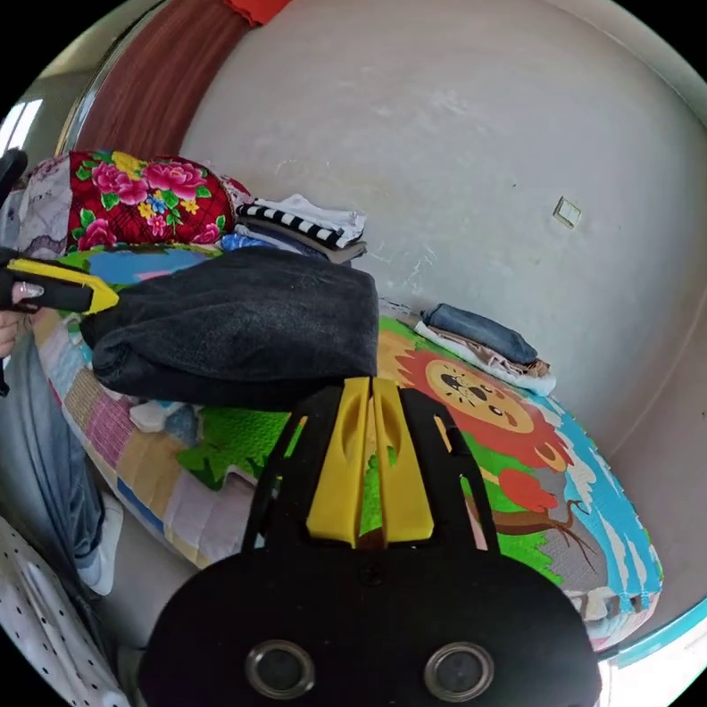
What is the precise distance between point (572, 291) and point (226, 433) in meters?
1.176

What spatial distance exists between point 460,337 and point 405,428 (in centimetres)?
62.8

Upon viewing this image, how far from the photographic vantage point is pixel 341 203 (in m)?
0.940

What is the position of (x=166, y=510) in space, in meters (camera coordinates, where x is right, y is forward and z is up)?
(-0.127, 0.119, -0.098)

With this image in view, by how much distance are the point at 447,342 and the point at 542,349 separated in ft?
1.888

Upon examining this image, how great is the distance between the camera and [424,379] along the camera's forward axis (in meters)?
0.411

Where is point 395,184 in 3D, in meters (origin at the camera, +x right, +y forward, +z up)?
(0.152, 0.857, 0.664)

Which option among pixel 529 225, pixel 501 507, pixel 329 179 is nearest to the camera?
pixel 501 507

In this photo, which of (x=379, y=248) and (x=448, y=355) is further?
(x=379, y=248)

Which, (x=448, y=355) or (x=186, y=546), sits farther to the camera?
(x=448, y=355)

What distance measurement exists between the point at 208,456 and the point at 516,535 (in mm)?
272

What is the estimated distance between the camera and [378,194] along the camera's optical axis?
2.912ft

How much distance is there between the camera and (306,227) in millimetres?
713

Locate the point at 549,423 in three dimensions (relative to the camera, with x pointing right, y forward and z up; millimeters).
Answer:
(433, 433, -145)

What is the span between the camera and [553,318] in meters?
0.816

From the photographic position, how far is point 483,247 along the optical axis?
0.835m

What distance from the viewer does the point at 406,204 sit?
87.3 cm

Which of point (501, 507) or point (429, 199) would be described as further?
point (429, 199)

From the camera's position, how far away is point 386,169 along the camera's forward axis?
84.5 cm

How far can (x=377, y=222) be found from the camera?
3.052 ft

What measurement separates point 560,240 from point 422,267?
57.3 cm

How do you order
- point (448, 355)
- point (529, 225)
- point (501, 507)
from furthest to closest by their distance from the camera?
point (529, 225) > point (448, 355) > point (501, 507)

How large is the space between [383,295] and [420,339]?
1.404ft
